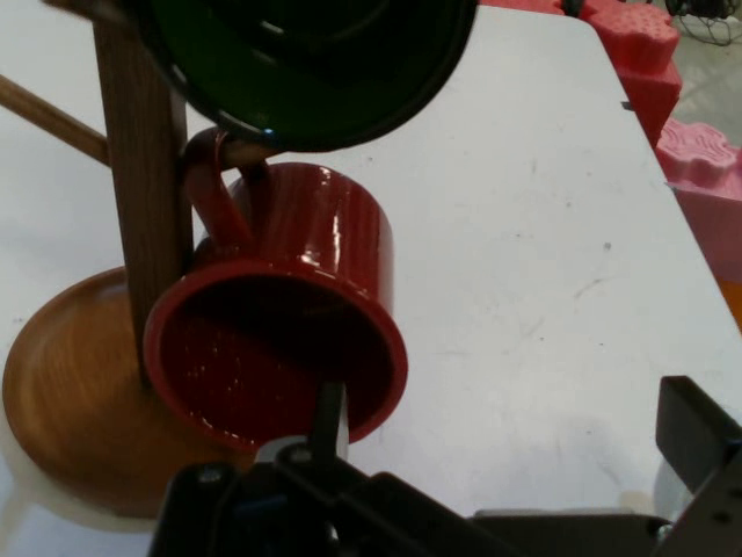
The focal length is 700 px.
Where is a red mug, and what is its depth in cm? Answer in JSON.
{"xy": [279, 310], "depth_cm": 34.6}
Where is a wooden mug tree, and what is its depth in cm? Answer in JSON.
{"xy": [86, 414], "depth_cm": 32.7}
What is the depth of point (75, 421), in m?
0.324
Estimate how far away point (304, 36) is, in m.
0.246
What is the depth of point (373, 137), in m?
0.205
